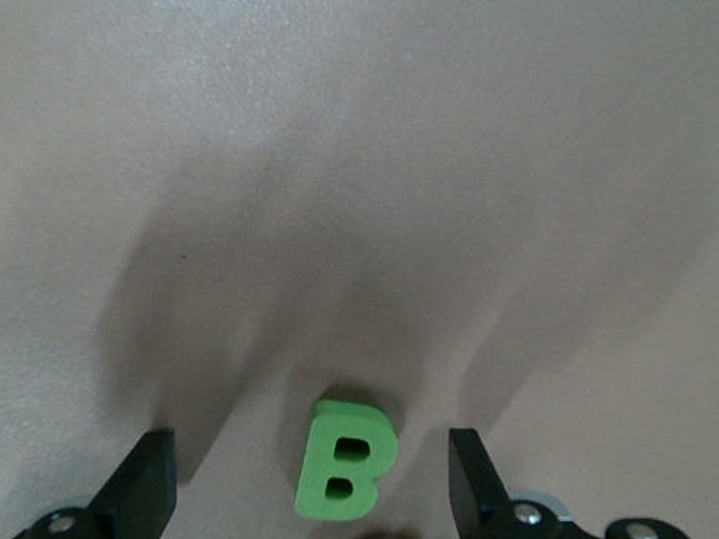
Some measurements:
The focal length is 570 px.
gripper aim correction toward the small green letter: 12 mm right / 6 mm up
